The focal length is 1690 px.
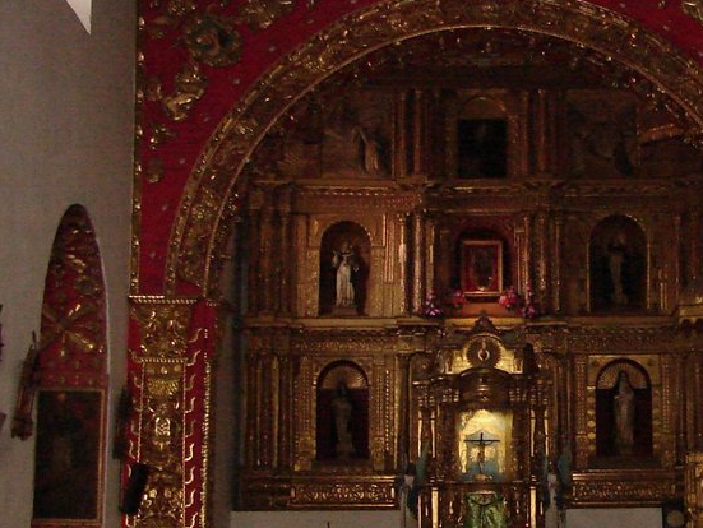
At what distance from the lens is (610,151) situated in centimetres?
2347

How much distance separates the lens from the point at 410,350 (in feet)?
75.1

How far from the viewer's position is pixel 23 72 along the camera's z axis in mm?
12720

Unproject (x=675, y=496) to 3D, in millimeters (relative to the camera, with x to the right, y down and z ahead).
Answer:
(4317, 3110, 22190)

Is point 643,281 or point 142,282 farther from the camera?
point 643,281

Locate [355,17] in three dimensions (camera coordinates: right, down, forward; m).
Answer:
(0.04, -2.41, 16.58)

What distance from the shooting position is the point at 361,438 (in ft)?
75.8

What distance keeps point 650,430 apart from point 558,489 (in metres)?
1.62

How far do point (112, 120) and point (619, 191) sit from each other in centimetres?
946

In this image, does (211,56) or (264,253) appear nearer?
(211,56)

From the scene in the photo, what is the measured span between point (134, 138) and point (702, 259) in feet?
30.7

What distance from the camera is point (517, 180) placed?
75.8 feet

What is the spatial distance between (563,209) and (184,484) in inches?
354

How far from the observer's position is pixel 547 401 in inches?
895

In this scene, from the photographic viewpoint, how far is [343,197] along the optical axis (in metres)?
23.3

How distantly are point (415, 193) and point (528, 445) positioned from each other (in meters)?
3.78

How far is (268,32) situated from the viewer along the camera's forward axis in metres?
16.6

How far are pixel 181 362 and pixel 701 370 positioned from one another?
914 cm

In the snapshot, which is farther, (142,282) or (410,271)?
(410,271)

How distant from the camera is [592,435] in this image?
892 inches

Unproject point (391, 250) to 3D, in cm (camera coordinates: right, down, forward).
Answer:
(55, -18, 2333)
